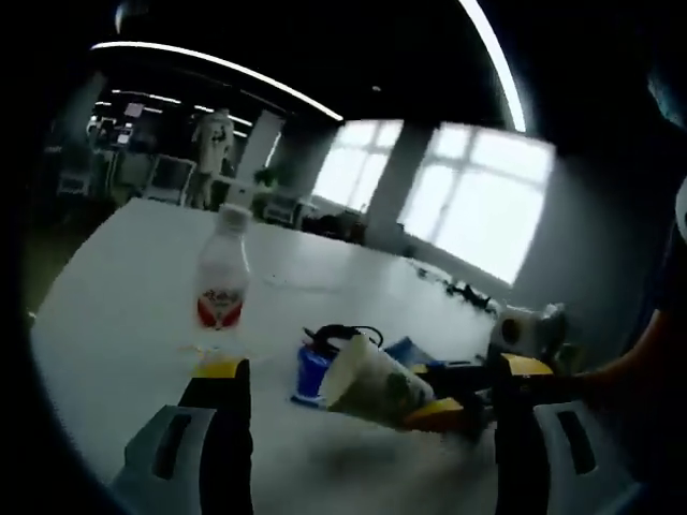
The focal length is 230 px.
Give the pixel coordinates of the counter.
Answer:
(119, 311)

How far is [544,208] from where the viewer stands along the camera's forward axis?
1.813 meters

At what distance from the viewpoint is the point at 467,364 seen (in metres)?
0.226

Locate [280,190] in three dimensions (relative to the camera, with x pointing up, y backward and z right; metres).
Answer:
(1.080, -3.022, -1.249)

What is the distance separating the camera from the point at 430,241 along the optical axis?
2729 millimetres

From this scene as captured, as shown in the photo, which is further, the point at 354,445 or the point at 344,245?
the point at 344,245

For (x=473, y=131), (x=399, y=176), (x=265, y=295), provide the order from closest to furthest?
(x=265, y=295)
(x=473, y=131)
(x=399, y=176)

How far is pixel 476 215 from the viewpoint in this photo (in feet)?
7.756

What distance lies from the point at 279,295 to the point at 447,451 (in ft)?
1.305

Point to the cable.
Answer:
(335, 334)

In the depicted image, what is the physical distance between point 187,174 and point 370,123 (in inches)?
128.68

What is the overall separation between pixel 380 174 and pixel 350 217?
2.976 ft

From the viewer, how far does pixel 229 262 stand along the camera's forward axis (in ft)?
0.569

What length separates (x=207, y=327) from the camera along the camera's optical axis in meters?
0.174

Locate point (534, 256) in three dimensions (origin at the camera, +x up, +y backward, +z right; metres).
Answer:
(0.081, -1.888, 1.717)

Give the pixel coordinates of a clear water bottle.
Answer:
(221, 288)

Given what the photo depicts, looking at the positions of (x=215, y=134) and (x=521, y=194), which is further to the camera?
(x=521, y=194)

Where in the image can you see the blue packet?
(311,378)

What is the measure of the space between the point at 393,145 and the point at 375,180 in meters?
0.657

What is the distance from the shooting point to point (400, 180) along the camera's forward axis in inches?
121.40

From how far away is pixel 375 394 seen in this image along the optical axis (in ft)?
0.441
